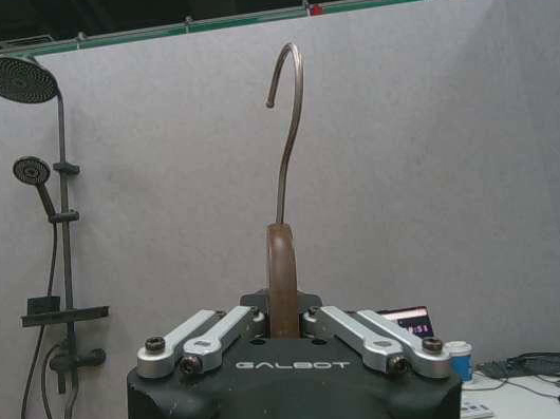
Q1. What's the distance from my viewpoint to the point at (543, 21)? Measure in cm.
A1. 148 centimetres

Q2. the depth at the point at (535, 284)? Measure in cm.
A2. 150 centimetres

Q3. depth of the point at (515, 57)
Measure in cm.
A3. 164 centimetres

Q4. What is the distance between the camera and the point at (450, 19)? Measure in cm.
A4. 166 centimetres

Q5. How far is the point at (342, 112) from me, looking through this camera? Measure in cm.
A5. 160 centimetres

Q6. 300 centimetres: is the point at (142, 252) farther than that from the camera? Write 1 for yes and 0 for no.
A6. 0

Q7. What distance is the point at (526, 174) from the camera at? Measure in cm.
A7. 156 centimetres

